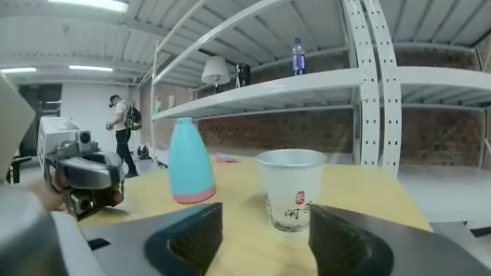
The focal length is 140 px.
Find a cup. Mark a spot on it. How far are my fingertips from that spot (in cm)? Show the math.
Where the fingertips would meet: pixel (257, 201), depth ~ 10.7 cm
Cup: pixel (290, 190), depth ~ 12.5 cm
Forward = object depth - fingertip depth = 12.5 - 10.7 = 1.8 cm
Right of the fingertips ~ 2.9 cm
Down from the fingertips ~ -0.2 cm
Total distance = sqrt(forward**2 + right**2 + down**2) = sqrt(1.8**2 + 2.9**2 + (-0.2)**2) = 3.4 cm
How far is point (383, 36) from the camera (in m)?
0.295
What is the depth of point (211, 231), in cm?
7.7
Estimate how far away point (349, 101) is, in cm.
81.3
